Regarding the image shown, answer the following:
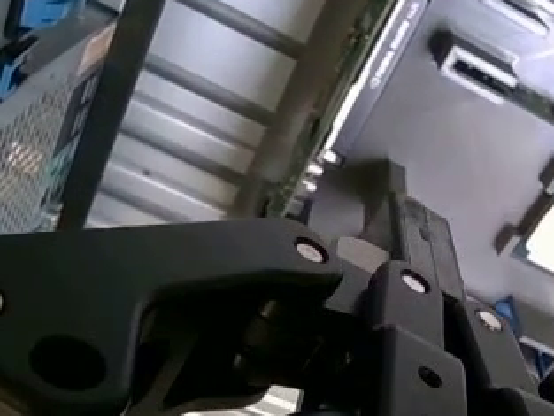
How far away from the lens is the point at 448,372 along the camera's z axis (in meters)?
0.091

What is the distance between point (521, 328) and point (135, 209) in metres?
0.227

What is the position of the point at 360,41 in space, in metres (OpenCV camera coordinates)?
(0.034, -0.067, 0.285)

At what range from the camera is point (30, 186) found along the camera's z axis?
0.320m

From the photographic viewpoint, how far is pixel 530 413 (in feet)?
0.294

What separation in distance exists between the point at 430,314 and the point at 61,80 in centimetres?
22.2

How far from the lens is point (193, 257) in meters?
0.097

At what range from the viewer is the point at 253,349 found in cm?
11.0

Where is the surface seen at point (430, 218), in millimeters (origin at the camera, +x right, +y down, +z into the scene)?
(35, 2, 159)

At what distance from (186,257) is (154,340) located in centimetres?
1.2

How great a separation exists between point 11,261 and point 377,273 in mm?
63

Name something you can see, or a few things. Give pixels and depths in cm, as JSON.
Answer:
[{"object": "gpu", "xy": [384, 30], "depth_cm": 26.9}, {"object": "holder", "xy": [523, 137], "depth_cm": 35.3}]

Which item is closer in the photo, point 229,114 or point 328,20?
point 328,20

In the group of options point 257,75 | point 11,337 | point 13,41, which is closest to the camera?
point 11,337

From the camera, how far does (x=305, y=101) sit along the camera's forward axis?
14.04 inches

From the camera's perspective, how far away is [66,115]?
326mm

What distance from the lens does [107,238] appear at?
0.093 meters

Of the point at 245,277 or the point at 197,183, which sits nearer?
the point at 245,277
